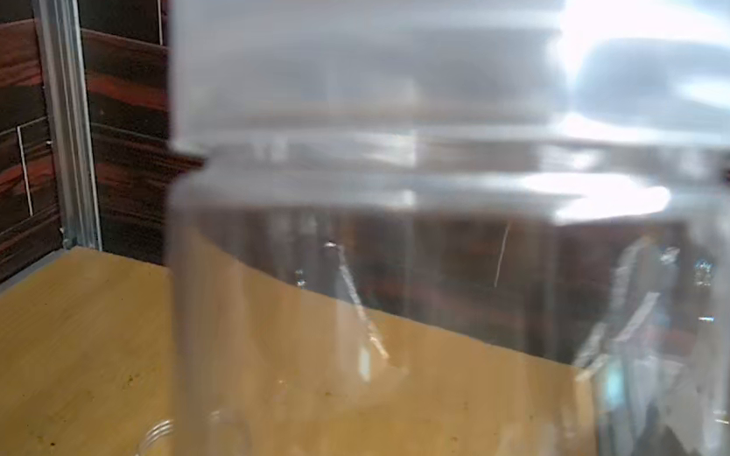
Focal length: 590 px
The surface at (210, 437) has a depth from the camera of 0.072 meters.
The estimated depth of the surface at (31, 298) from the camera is 0.720 meters.
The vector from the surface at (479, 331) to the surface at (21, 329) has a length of 0.723 meters.
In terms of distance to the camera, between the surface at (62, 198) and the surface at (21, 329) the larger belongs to the surface at (62, 198).
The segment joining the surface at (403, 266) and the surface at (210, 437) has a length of 0.032 meters.
